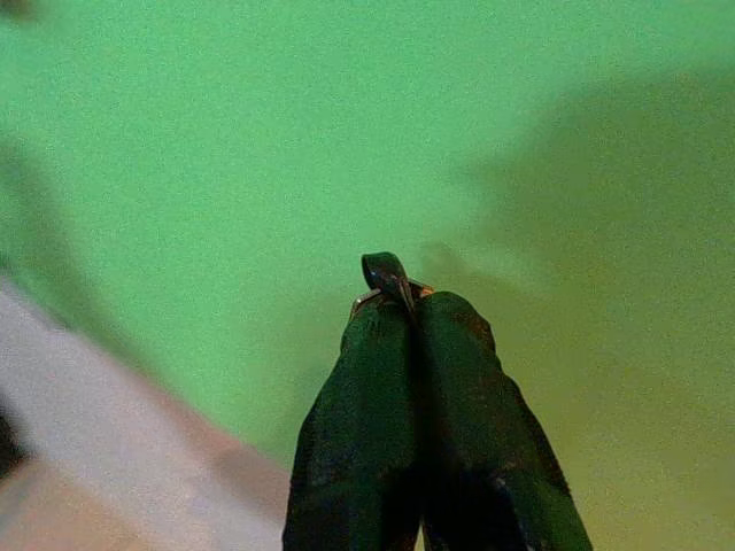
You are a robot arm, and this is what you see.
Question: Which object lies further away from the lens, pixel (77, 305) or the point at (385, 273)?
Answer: Pixel (77, 305).

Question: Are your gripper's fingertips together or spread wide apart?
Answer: Your fingertips are close together, pinching a small item.

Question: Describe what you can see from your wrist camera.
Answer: Two dark gripper fingers hold a small dark looped item with shiny metal parts over a plain green surface, with shadows on the right and a pale area at the lower left.

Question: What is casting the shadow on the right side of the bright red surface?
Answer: The surface is green, not red.

